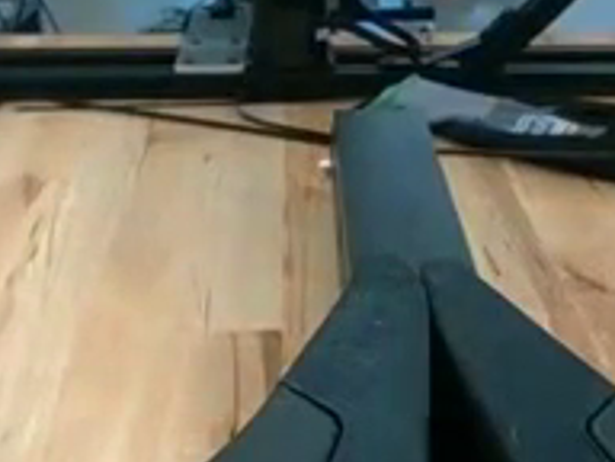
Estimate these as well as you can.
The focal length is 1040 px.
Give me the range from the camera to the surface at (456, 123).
636 millimeters

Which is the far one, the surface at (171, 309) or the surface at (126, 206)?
the surface at (126, 206)

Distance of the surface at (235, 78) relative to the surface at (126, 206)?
200 millimeters

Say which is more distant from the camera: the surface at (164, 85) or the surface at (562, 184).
the surface at (164, 85)

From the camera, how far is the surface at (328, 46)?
741 millimeters

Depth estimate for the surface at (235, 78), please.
719 millimeters

